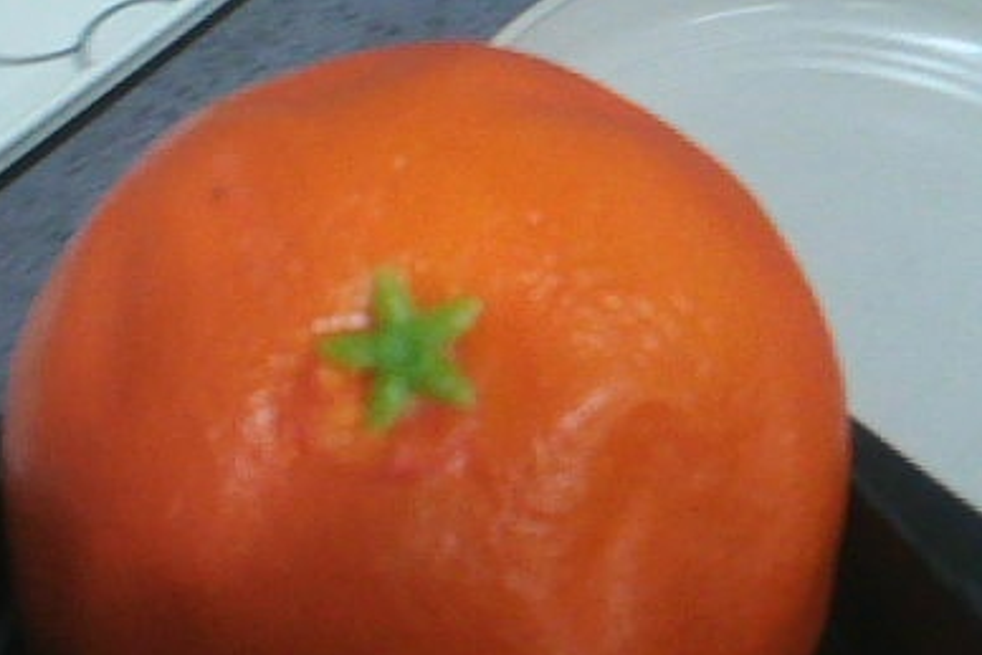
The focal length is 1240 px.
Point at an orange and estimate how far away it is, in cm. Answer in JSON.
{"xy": [428, 438], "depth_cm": 8.0}
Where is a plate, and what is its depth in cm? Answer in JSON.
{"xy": [980, 147], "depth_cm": 28.0}
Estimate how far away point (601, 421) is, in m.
0.08
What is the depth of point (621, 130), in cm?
9.7
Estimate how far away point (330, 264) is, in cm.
8.6
